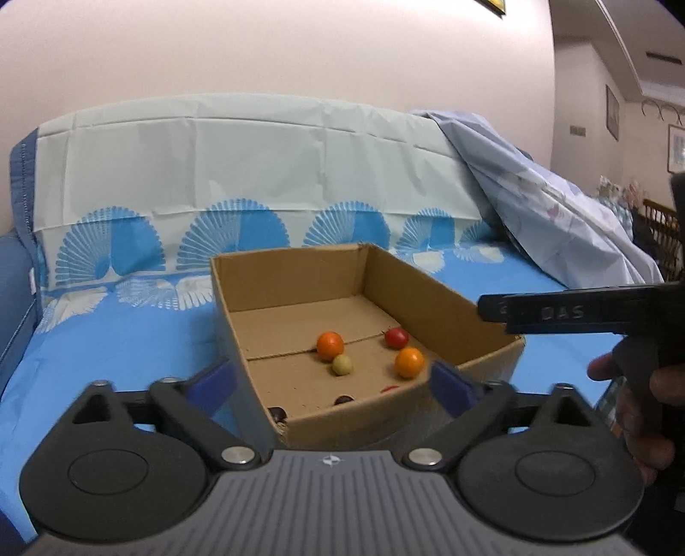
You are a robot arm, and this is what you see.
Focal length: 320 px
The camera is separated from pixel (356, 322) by 521 millimetres.
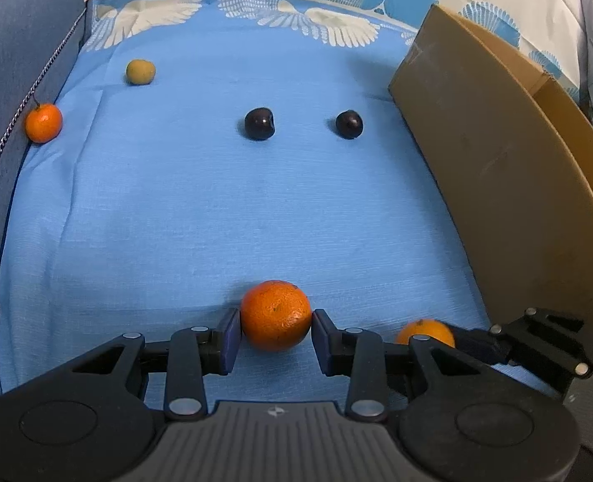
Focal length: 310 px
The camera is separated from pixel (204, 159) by 230 millimetres.
